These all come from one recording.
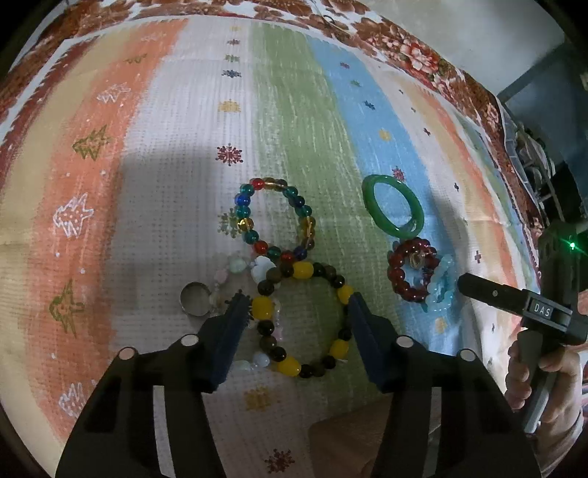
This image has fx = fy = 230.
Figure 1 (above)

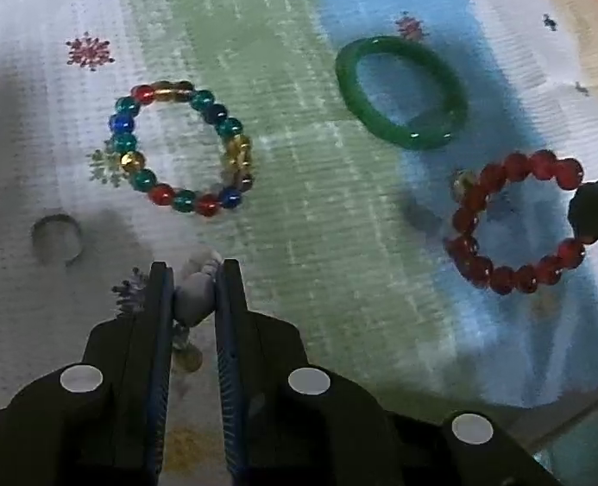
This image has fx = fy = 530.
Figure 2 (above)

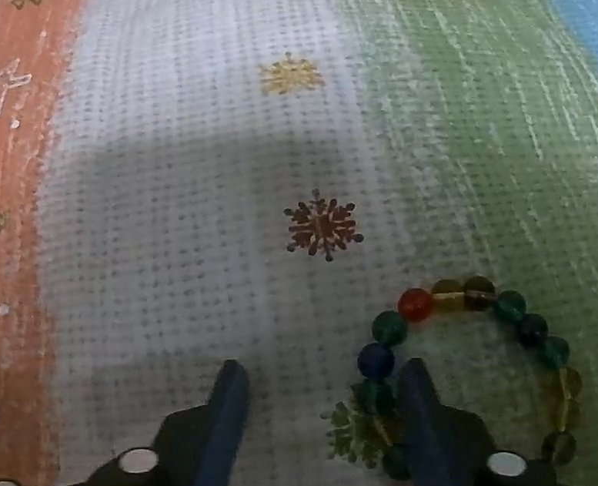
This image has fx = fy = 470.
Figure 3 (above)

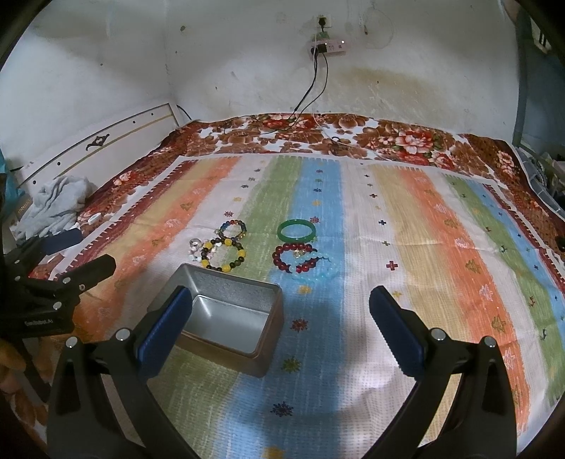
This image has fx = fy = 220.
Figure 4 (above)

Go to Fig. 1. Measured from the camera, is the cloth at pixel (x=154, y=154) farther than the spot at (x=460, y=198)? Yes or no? no
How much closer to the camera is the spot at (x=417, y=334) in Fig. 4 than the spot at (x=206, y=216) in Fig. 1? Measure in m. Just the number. 0.080
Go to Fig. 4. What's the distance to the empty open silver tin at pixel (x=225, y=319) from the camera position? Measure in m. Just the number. 0.274
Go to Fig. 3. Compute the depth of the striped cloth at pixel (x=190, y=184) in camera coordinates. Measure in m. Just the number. 0.148
